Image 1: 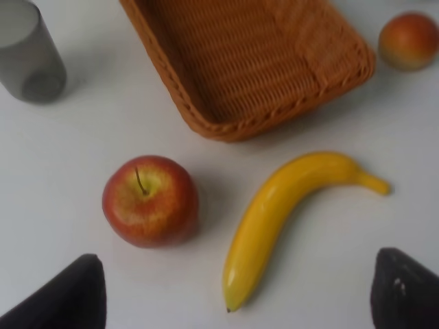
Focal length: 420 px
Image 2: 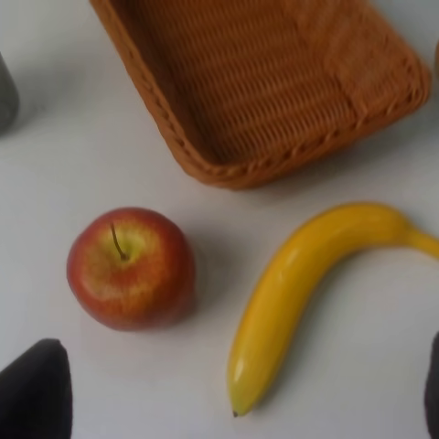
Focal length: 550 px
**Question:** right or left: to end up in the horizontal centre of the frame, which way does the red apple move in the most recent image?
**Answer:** right

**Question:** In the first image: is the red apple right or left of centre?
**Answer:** left

